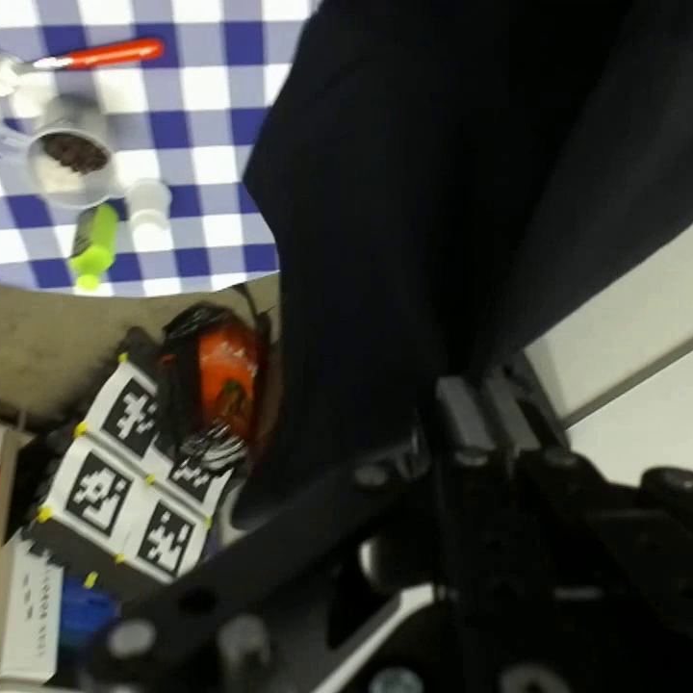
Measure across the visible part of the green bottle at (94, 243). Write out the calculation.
Real size ≈ 9.8 cm
Opposite edges: (84, 290), (104, 204)
Size in the image = √((104 - 84)² + (290 - 204)²) = 88 px
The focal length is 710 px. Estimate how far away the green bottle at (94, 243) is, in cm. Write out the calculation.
Distance from the camera = focal length · real size / size in the image = 710 · 9.8 / 88 = 79.1 cm
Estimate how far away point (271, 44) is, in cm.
69.5
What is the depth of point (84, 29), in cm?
65.5
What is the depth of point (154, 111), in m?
0.724
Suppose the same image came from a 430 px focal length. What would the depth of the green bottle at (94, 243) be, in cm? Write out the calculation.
Distance from the camera = focal length · real size / size in the image = 430 · 9.8 / 88 = 47.9 cm
